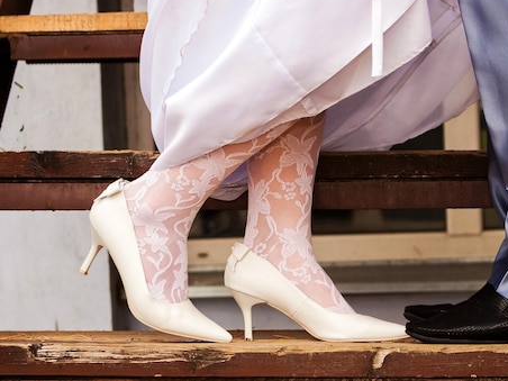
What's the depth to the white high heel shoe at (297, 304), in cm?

202.0 centimetres

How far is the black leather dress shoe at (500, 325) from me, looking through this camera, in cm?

192.0 centimetres

